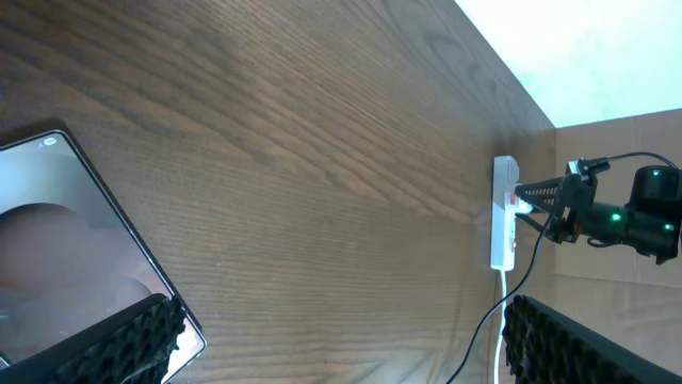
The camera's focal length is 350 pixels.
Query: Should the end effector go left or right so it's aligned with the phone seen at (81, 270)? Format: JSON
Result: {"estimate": "left"}
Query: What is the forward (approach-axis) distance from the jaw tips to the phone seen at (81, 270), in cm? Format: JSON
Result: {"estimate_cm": 7.9}
